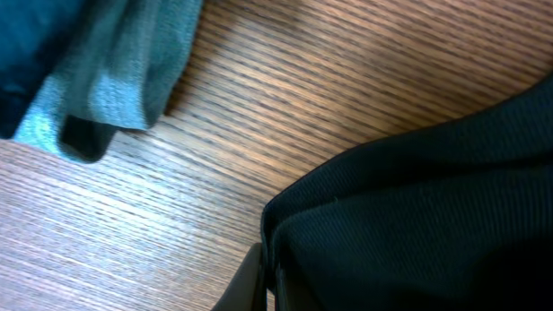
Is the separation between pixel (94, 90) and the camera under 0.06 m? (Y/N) N
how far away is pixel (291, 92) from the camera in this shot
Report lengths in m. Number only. 0.09
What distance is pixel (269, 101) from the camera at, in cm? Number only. 9
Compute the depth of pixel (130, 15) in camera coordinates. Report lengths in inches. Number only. 3
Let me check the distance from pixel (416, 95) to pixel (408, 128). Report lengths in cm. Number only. 1
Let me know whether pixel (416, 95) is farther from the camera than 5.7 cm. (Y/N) Y
